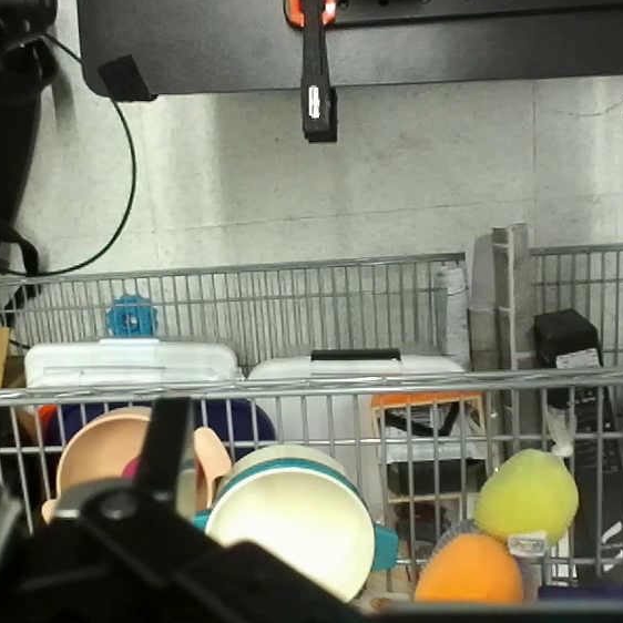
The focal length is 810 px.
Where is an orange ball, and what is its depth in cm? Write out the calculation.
Position in the image: (473, 572)
Edges: (425, 566), (519, 569)
Span in the image = sqrt((519 - 425)^2 + (569 - 566)^2) = 94 px
Actual span: about 6.2 cm
Distance = focal length * actual span / span in the image = 810 * 6.2 / 94 = 53.4 cm
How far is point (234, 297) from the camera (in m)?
1.301
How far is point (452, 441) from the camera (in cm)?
94.1
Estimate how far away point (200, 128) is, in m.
1.294
